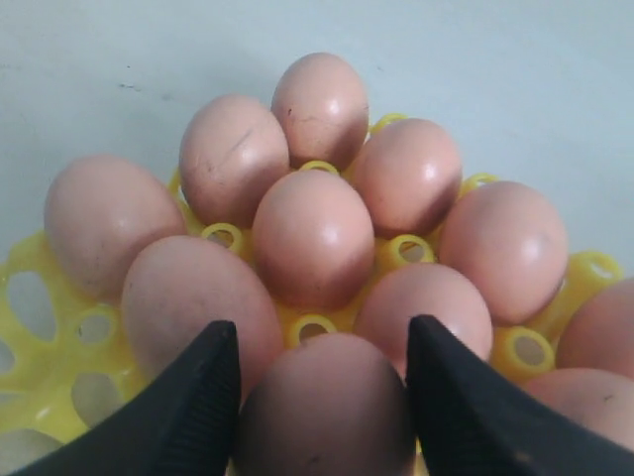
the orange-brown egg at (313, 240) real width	4.0 centimeters.
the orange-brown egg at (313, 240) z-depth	15.1 centimeters.
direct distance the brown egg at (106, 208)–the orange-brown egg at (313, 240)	6.4 centimeters.
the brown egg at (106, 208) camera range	15.1 centimeters.
